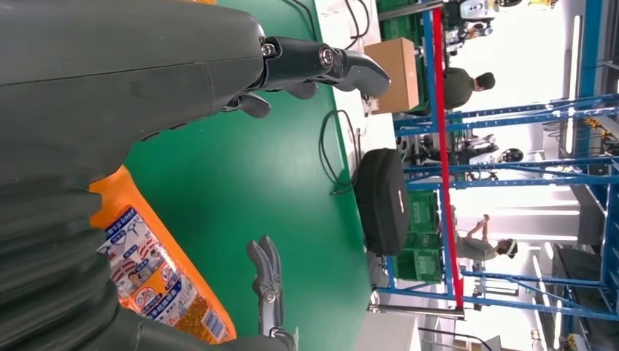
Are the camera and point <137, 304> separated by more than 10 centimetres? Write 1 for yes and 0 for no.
1
